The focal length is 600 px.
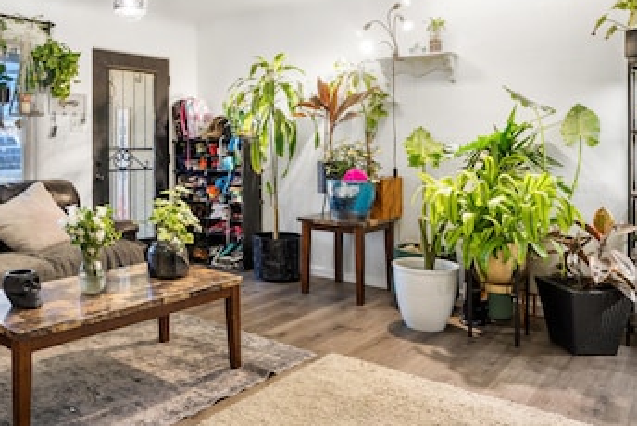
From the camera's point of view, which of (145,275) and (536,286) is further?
(536,286)

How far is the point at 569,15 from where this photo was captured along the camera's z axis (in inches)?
163

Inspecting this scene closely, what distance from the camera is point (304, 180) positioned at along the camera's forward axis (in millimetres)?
5409

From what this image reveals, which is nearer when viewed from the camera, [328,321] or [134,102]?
[328,321]

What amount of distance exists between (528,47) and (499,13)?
1.04ft

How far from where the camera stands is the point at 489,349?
3.65m

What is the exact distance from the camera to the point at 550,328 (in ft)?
12.4

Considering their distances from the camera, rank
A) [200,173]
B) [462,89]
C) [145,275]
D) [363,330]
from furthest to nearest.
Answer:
[200,173], [462,89], [363,330], [145,275]

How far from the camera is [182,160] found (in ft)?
18.5

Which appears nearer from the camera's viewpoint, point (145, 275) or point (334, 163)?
point (145, 275)

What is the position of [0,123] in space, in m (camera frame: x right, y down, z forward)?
(-2.44, -0.68, 4.22)

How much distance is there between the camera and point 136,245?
13.3 ft

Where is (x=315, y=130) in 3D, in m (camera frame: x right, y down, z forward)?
(-0.04, -0.72, 5.21)

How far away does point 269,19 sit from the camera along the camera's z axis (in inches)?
211

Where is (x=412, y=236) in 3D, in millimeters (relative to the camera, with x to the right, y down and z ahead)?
(701, 166, 4917)

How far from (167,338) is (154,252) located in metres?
0.68

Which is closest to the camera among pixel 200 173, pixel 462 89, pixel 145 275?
pixel 145 275

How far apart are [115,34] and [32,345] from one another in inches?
145

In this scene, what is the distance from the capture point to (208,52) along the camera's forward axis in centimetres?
580

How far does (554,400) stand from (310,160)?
2.93 metres

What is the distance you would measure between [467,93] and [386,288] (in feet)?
5.34

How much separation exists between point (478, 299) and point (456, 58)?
1.74 metres

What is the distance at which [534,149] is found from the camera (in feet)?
14.0
